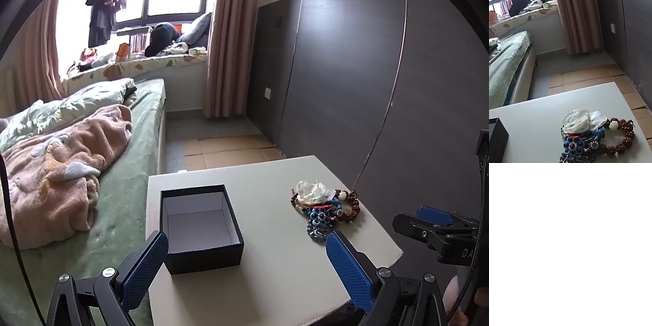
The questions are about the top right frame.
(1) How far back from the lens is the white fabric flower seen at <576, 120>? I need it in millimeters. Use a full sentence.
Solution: The camera is separated from the white fabric flower seen at <576, 120> by 303 millimeters.
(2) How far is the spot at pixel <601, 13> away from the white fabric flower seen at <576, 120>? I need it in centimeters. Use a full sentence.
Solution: The distance separating the spot at pixel <601, 13> and the white fabric flower seen at <576, 120> is roughly 158.1 centimeters.
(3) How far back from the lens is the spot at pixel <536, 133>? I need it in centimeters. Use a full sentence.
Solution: Seen from the camera, the spot at pixel <536, 133> lies at a depth of 32.4 centimeters.
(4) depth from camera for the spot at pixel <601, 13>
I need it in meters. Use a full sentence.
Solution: The z-distance from the camera to the spot at pixel <601, 13> is 1.594 meters.
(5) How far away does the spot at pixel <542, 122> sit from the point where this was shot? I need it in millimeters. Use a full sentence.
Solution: In camera coordinates, the spot at pixel <542, 122> has a depth of 352 millimeters.
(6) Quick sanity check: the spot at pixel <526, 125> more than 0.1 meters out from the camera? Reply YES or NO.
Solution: YES
